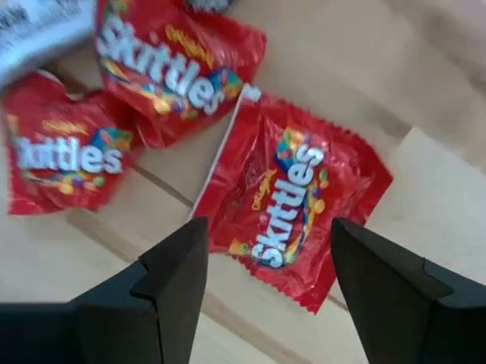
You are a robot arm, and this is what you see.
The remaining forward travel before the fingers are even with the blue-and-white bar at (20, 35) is 5.2 cm.
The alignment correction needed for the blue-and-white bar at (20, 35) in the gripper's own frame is 10.5 cm to the left and 6.4 cm up.
